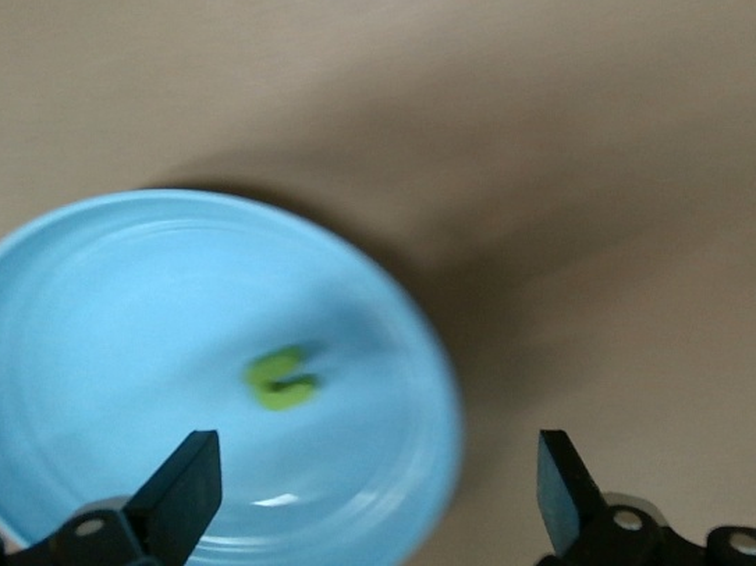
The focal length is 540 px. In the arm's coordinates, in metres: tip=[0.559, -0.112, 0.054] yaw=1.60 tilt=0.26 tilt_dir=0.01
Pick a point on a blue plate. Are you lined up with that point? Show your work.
Blue plate: at (384, 302)
Where the gripper would land: (388, 352)
Error right in the image ≈ 0.000 m
Error up in the image ≈ 0.025 m
Image right, in the arm's axes = (cos(yaw), sin(yaw)) = (cos(1.60), sin(1.60)) = (-0.029, 1.000)
Image up, in the arm's axes = (-sin(yaw), cos(yaw)) = (-1.000, -0.029)
Move = error right × image right + error up × image up = 0.000 × (-0.029, 1.000) + 0.025 × (-1.000, -0.029) = (-0.025, -0.001) m
Target = tip + move = (0.559, -0.112) + (-0.025, -0.001) = (0.534, -0.113) m
Length of the move = √((-0.025)² + (-0.001)²) = 0.025 m
Lined up (within 0.02 m)? 0.025 ≥ 0.02, so no
